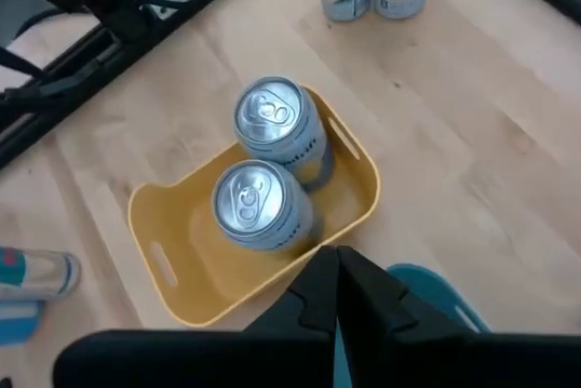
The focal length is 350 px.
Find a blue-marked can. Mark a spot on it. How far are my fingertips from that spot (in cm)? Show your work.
Where the fingertips would meet: pixel (336, 255), depth ≈ 10.9 cm
Blue-marked can: pixel (266, 216), depth ≈ 23.4 cm
Forward = object depth - fingertip depth = 23.4 - 10.9 = 12.5 cm
Right of the fingertips ≈ -3.5 cm
Down from the fingertips ≈ -0.5 cm
Total distance = sqrt(forward^2 + right^2 + down^2) = sqrt(12.5^2 + (-3.5)^2 + (-0.5)^2) = 13.0 cm
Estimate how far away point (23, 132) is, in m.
0.46
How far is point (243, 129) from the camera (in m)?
0.26
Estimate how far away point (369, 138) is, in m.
0.36
